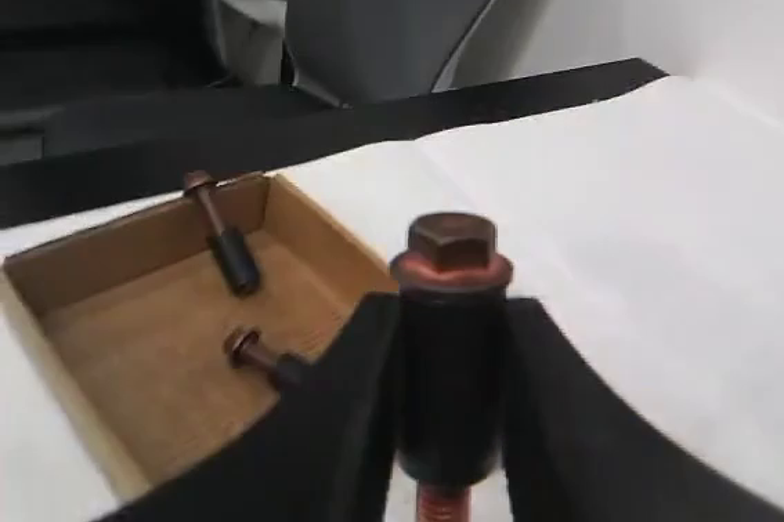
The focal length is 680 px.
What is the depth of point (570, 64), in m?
0.93
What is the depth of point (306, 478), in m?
0.07
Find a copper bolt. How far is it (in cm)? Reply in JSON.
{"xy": [450, 254], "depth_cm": 10.7}
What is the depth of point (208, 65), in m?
2.08
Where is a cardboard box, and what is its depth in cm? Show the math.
Pixel: (140, 373)
Edges: (52, 390), (335, 222)
Apparent span = sqrt((335 - 52)^2 + (390 - 222)^2) = 329 px
True span: about 15.6 cm
Distance from the camera = focal length * true span / apparent span = 680 * 15.6 / 329 = 32.2 cm
